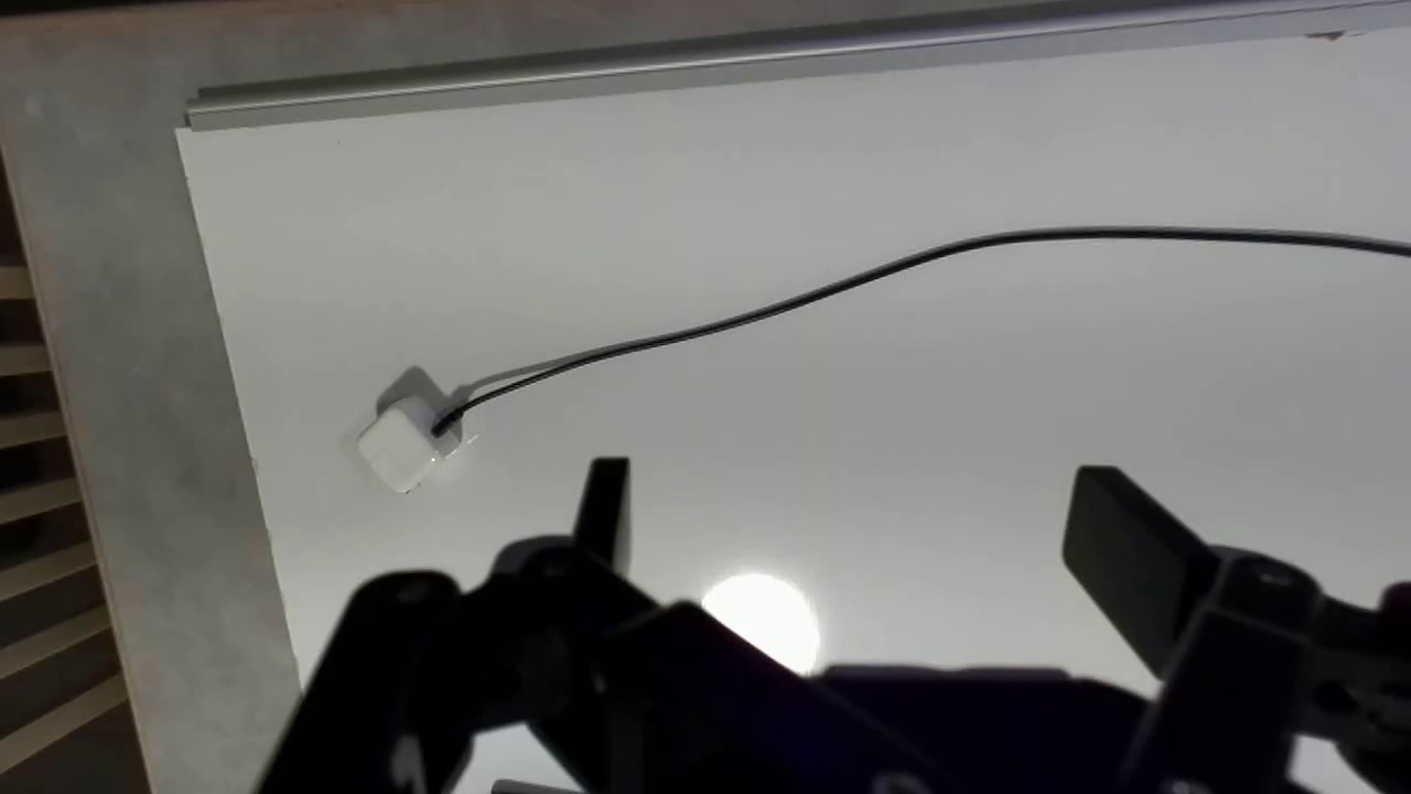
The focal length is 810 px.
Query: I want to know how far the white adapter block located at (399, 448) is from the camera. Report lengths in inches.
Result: It's roughly 19.0in from the lens.
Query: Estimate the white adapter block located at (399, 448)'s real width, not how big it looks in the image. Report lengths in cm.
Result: I'd put it at 5.2cm.
